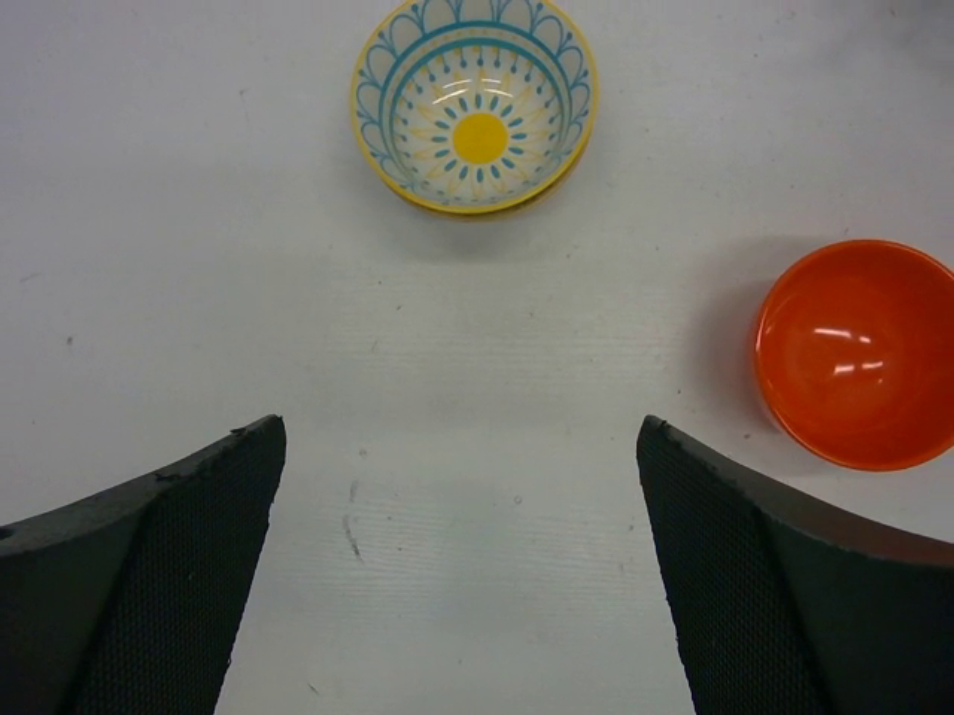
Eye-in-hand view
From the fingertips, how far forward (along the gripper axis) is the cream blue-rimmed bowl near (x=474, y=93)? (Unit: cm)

25.1 centimetres

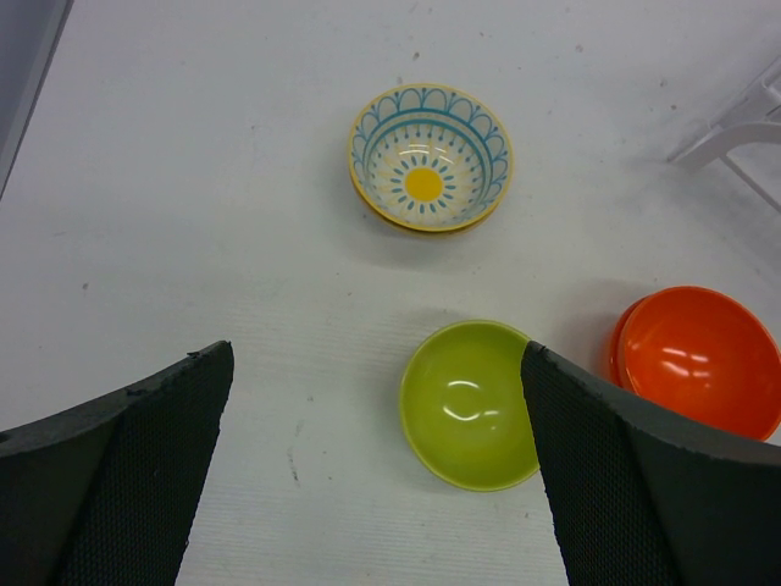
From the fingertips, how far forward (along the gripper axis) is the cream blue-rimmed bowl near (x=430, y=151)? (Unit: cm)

27.1 centimetres

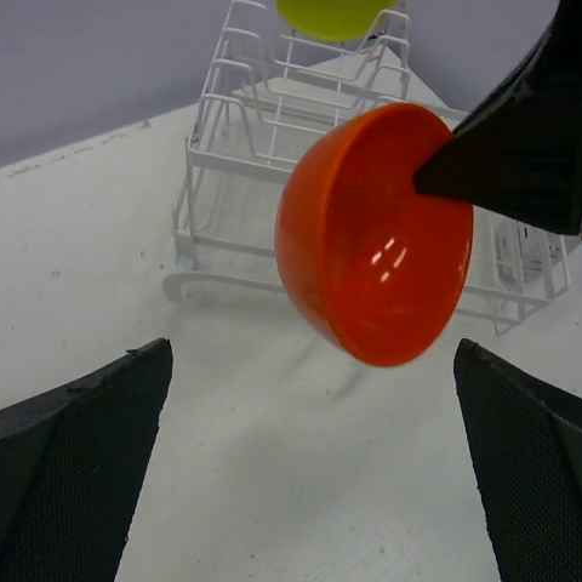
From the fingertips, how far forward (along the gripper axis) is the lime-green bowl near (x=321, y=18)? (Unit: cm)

37.5 centimetres

